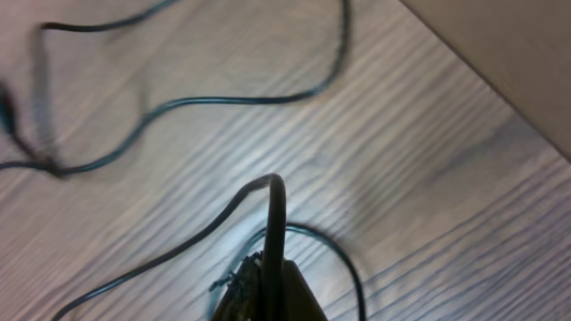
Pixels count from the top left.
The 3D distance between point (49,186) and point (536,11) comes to 0.372 m.
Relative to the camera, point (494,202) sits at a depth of 0.222 m.
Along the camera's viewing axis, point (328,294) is 0.236 m out.
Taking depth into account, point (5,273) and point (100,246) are 0.088 m apart.
